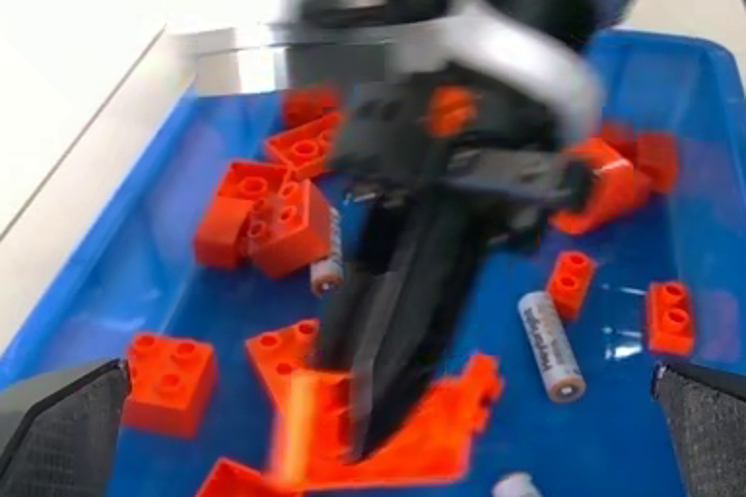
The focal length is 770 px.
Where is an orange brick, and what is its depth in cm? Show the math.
Location: (173, 371)
Edges: (162, 431), (176, 339)
Span in the image = √((176 − 162)² + (431 − 339)²) = 93 px
True span ≈ 3.2 cm
Distance = focal length × true span ÷ span in the image = 770 × 3.2 ÷ 93 = 26.5 cm
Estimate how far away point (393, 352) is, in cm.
20.3
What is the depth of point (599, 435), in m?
0.268
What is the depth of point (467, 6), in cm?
17.6
